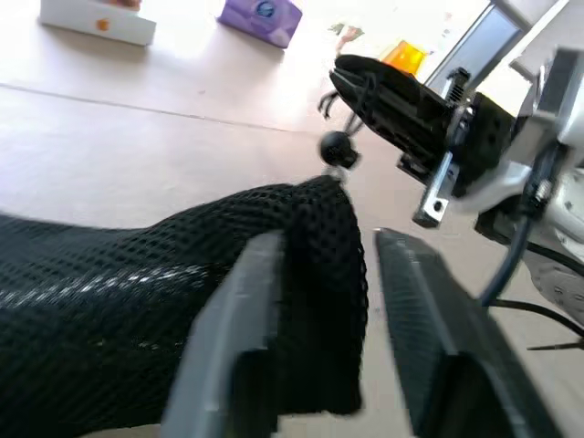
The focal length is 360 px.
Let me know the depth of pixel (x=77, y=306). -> The depth is 84 millimeters.
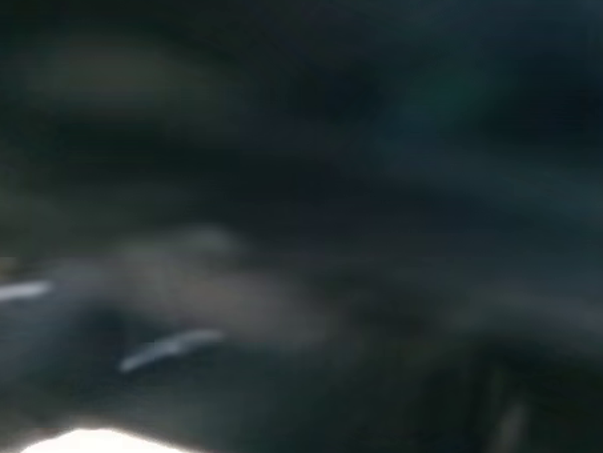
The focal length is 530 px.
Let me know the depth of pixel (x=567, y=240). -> The depth is 86 millimeters.
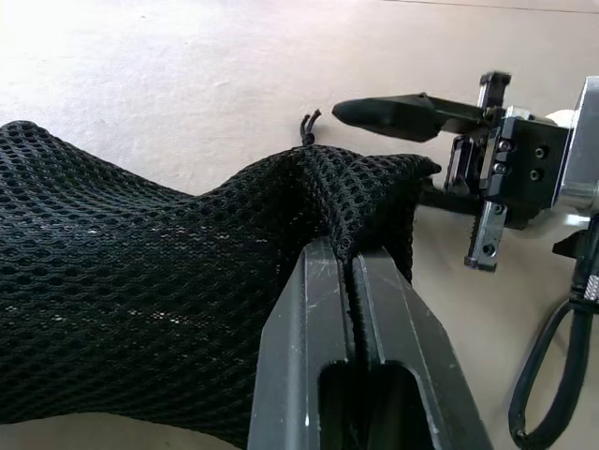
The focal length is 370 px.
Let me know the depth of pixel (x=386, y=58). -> The depth is 268 millimeters.
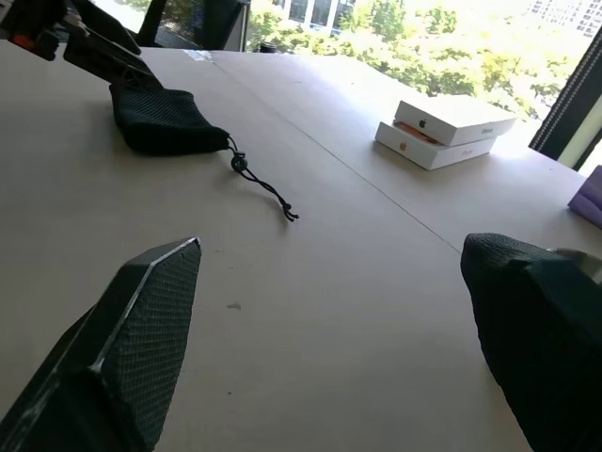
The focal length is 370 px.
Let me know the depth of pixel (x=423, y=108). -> The depth is 480 millimeters.
